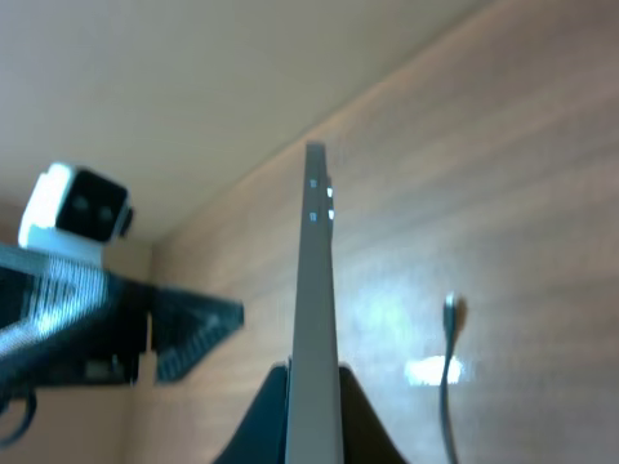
From the viewpoint of this photo, pixel (90, 157) is 28.4 inches away.
From pixel (471, 35) to pixel (283, 183) it is 13.4 inches.
In camera coordinates, pixel (461, 386) has a depth of 14.5 inches.
